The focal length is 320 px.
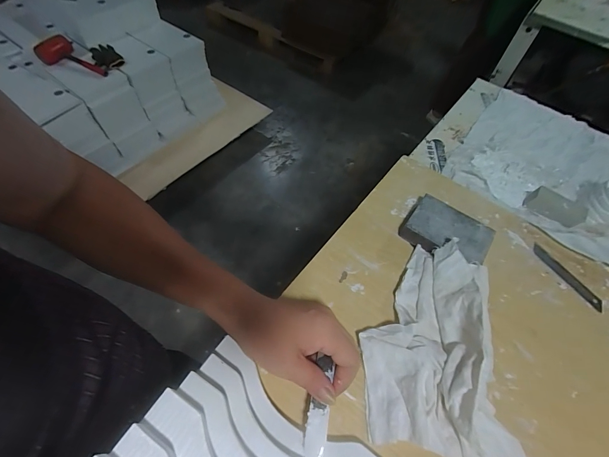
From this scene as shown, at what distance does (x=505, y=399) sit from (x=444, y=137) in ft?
1.30

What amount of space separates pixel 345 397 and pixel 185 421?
152 mm

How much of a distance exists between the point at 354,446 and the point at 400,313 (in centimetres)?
13.5

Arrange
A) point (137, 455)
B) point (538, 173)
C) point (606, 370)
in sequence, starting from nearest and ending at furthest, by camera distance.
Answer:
point (137, 455) → point (606, 370) → point (538, 173)

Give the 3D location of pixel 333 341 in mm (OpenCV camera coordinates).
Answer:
(24, 95, 266)

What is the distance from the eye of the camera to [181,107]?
155.9cm

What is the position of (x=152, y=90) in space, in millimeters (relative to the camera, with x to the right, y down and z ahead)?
(-707, -644, 1472)

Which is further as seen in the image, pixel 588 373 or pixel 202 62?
pixel 202 62

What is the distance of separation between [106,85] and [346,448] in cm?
159.1

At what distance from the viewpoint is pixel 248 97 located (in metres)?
1.71

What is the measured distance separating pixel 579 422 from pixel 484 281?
15.4 centimetres

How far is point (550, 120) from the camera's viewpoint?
1.881 ft

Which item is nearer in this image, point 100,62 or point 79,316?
point 79,316

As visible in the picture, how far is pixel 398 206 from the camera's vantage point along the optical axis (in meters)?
0.44

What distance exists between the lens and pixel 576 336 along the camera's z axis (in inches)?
14.15

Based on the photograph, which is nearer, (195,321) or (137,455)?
(137,455)

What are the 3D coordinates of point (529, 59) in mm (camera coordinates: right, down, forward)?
(730, -547, 1024)

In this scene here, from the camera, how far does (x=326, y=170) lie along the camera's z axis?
1.66 metres

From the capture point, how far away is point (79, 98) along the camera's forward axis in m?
1.27

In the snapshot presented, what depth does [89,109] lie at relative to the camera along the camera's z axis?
1.29m

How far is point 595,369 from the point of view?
339 mm

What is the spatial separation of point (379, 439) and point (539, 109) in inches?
24.98

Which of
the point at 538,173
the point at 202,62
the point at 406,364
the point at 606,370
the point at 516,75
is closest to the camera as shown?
the point at 406,364
